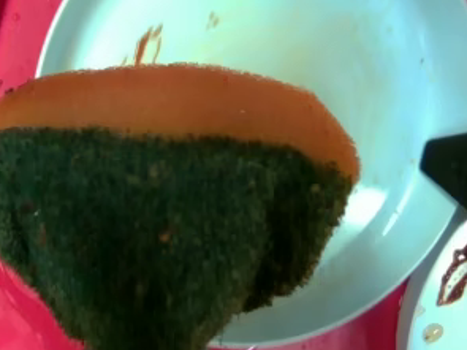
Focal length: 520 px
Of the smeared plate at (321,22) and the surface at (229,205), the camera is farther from the smeared plate at (321,22).
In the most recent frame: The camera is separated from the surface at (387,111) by 0.240 m.
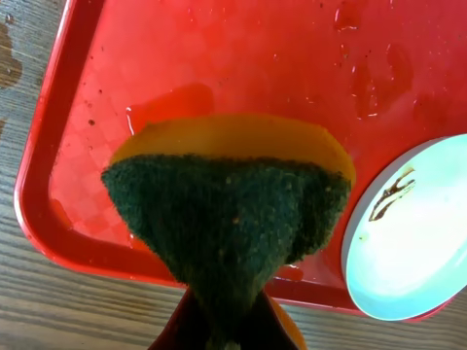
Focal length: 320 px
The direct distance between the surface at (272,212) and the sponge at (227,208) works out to 0.011 m.
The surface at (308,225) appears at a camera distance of 0.078 m.
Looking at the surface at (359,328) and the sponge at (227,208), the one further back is the surface at (359,328).
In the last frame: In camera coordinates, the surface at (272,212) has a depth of 0.072 m.
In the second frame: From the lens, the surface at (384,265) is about 0.294 m away.
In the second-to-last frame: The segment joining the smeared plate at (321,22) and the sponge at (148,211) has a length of 0.174 m.
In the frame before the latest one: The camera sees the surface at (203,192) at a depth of 0.072 m.
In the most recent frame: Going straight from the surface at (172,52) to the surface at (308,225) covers 0.137 m.
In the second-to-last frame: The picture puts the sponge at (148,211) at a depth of 0.071 m.
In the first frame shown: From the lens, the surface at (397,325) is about 0.270 m away.
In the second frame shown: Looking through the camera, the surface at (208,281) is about 0.070 m away.
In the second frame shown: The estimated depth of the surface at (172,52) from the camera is 0.175 m.
